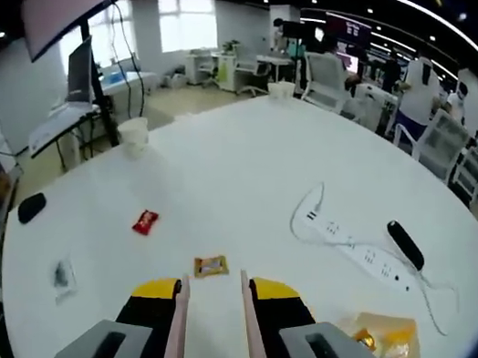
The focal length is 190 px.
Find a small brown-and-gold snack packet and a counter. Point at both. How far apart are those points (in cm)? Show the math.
Small brown-and-gold snack packet: pixel (212, 266), depth: about 23.6 cm
Counter: pixel (222, 174), depth: about 38.1 cm
Difference in the image plane: about 13.0 cm
Depth difference = 38.1 - 23.6 = 14.5 cm
Straight-line distance = sqrt(difference in the image plane^2 + depth difference^2) = sqrt(13.0^2 + 14.5^2) = 19.5 cm
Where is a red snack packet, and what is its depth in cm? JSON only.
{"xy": [144, 221], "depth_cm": 28.7}
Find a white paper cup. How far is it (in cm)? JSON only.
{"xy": [133, 135], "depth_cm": 39.7}
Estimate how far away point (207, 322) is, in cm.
18.6
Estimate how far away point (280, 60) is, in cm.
281.1
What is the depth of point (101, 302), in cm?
19.5
